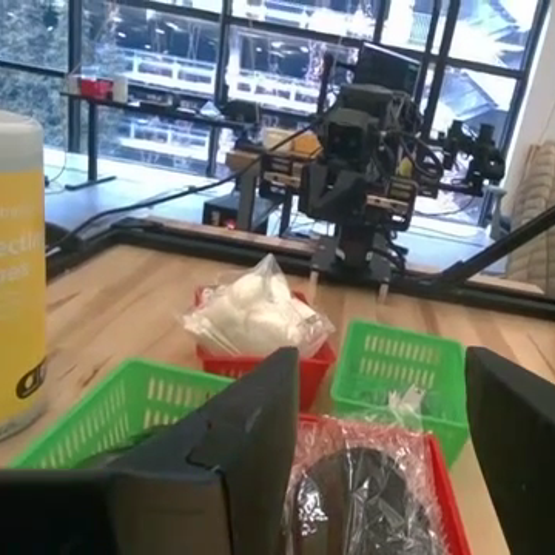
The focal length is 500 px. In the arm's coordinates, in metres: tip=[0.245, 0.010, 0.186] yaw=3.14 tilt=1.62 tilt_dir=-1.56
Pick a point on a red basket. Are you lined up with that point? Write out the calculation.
Red basket: at (222, 364)
Spot straight below the gripper: below the picture
Error right in the picture: about -0.084 m
Error up in the picture: about 0.255 m
Picture right, in the arm's axes = (cos(yaw), sin(yaw)) = (cos(3.14), sin(3.14)) = (-1.000, 0.002)
Picture up, in the arm's axes = (-sin(yaw), cos(yaw)) = (-0.002, -1.000)
Move = error right * picture right + error up * picture up = -0.084 * (-1.000, 0.002) + 0.255 * (-0.002, -1.000) = (0.083, -0.255) m
New position = tip + move = (0.245, 0.010) + (0.083, -0.255) = (0.328, -0.245) m
Distance to move = sqrt(0.083^2 + (-0.255)^2) = 0.268 m
Lined up (within 0.02 m)? 0.268 >= 0.02, so no
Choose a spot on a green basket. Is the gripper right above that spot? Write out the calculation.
Green basket: at (393, 359)
Spot straight below the gripper: below the picture
Error right in the picture: about 0.066 m
Error up in the picture: about 0.361 m
Picture right, in the arm's axes = (cos(yaw), sin(yaw)) = (cos(3.14), sin(3.14)) = (-1.000, 0.002)
Picture up, in the arm's axes = (-sin(yaw), cos(yaw)) = (-0.002, -1.000)
Move = error right * picture right + error up * picture up = 0.066 * (-1.000, 0.002) + 0.361 * (-0.002, -1.000) = (-0.067, -0.361) m
New position = tip + move = (0.245, 0.010) + (-0.067, -0.361) = (0.178, -0.351) m
Distance to move = sqrt((-0.067)^2 + (-0.361)^2) = 0.367 m
Lined up (within 0.02 m)? 0.367 >= 0.02, so no
